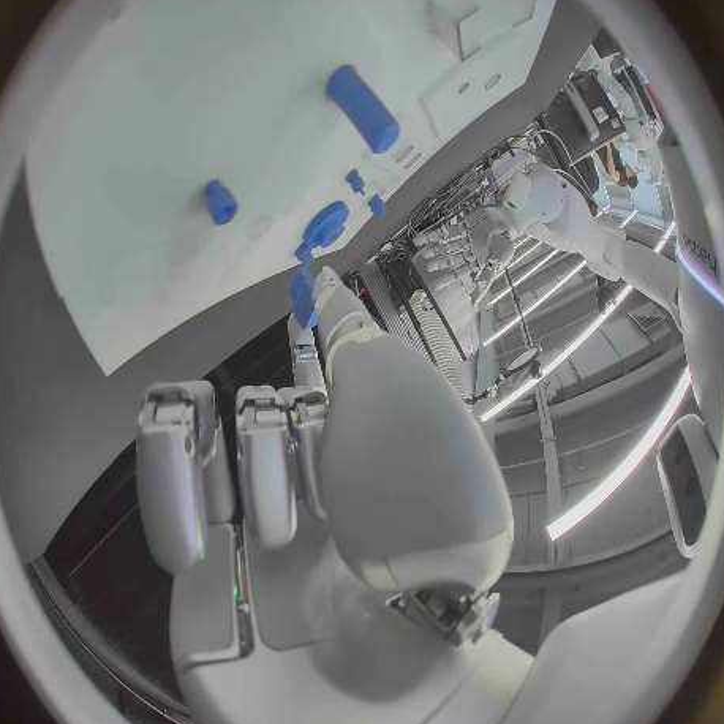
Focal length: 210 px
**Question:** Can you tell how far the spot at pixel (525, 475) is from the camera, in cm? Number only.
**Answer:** 235.1

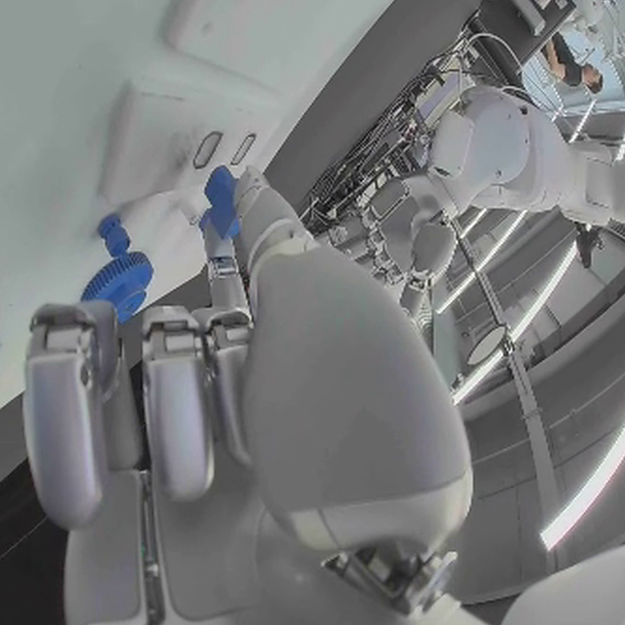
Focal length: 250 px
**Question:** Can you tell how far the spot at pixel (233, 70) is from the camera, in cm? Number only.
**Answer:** 9.3

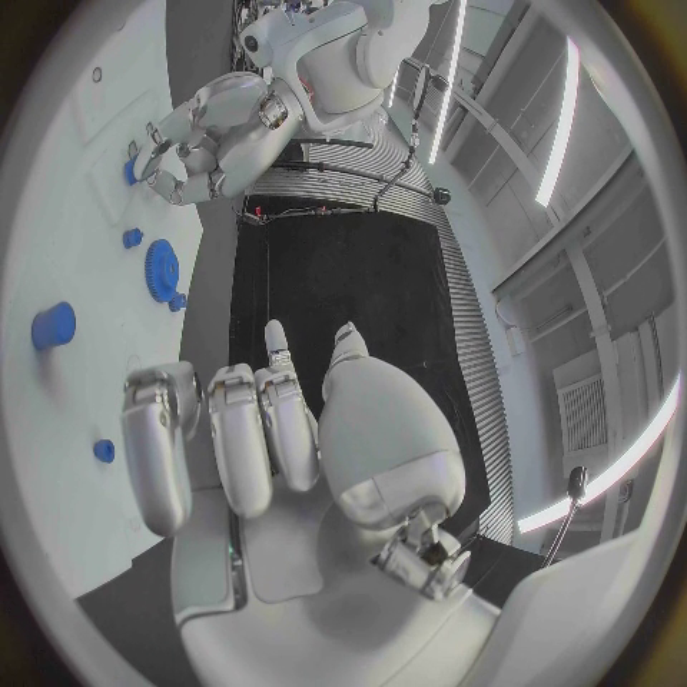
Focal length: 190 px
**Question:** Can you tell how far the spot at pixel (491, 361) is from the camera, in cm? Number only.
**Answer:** 133.7

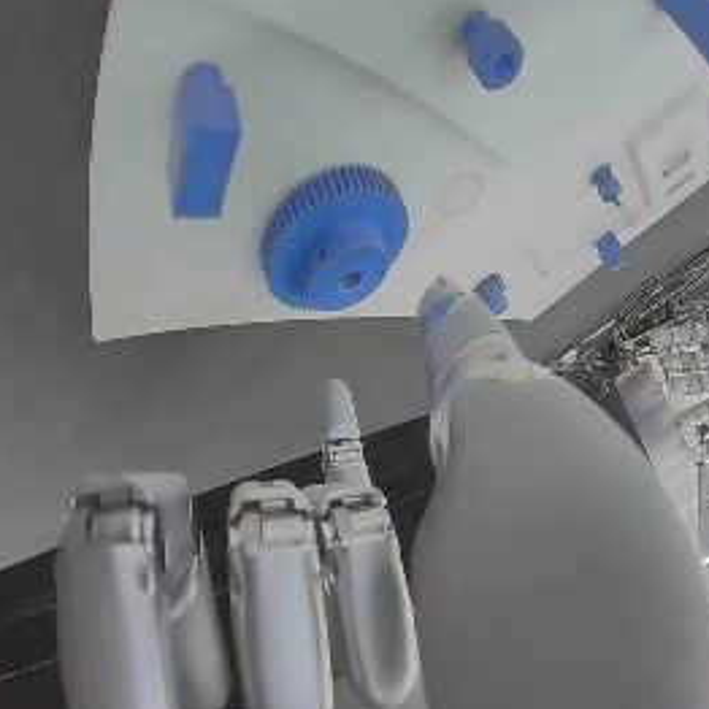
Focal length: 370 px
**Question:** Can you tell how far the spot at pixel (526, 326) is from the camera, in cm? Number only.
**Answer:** 39.2

